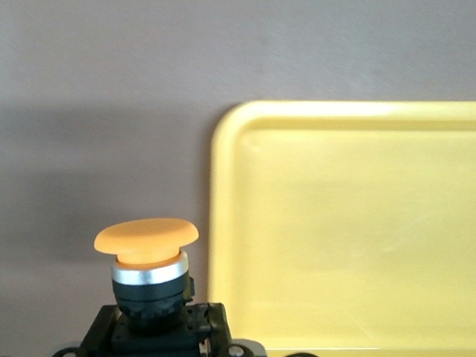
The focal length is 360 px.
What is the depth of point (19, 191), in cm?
31.7
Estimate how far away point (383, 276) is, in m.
0.338
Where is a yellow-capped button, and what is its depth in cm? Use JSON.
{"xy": [146, 245], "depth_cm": 12.8}
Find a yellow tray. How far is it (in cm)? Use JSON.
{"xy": [350, 245], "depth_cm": 33.1}
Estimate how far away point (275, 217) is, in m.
0.324
